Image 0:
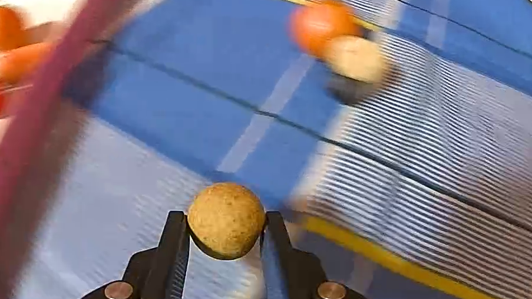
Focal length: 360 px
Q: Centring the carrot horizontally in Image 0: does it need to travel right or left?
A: right
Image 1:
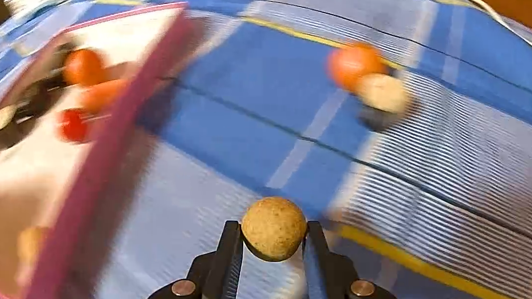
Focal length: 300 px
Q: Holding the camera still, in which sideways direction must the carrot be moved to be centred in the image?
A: right
